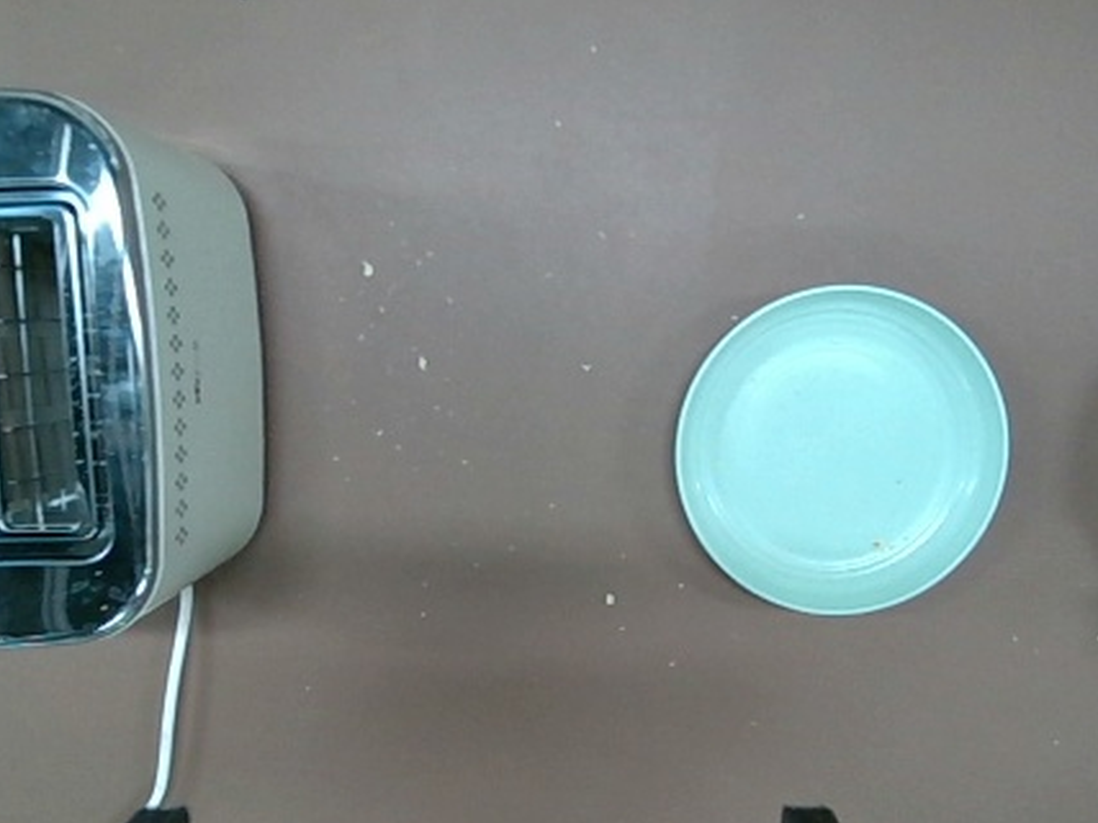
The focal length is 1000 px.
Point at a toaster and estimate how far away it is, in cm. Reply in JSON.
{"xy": [27, 297], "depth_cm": 46.1}
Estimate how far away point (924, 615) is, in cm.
63.1
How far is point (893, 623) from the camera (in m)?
0.631
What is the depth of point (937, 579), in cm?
60.7
